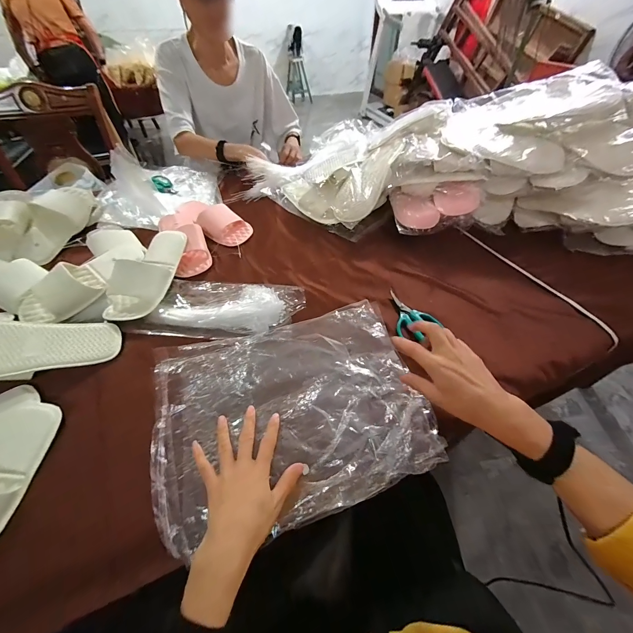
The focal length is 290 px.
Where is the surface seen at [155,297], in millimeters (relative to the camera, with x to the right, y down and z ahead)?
(-308, -36, 556)

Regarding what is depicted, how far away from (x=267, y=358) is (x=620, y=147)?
0.846m

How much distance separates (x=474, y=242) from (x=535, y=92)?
0.426 meters

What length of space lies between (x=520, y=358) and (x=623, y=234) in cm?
50.7

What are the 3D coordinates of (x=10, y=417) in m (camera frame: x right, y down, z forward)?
(-0.431, 0.143, 0.411)

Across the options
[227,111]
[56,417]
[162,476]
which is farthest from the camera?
[227,111]

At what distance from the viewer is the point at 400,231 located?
0.686m

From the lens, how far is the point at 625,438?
116.9cm

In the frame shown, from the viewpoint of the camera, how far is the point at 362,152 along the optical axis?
79.7 centimetres

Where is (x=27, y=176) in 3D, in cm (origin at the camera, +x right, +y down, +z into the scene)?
(-153.8, -74.3, 155.0)

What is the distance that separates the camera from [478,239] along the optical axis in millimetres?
716

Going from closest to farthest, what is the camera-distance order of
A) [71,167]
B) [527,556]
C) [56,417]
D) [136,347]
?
1. [56,417]
2. [136,347]
3. [527,556]
4. [71,167]

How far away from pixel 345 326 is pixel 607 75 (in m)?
0.835

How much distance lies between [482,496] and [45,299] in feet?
4.285

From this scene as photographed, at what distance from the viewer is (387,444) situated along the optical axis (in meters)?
0.394

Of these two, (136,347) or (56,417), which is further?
(136,347)

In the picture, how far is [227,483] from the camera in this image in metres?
0.345

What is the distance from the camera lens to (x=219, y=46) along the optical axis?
893 millimetres

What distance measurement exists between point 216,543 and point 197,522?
7.3 cm

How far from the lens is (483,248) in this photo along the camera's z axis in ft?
2.277

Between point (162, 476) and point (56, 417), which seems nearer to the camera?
point (162, 476)

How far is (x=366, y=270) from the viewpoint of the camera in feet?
2.149

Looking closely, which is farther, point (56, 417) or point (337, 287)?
point (337, 287)
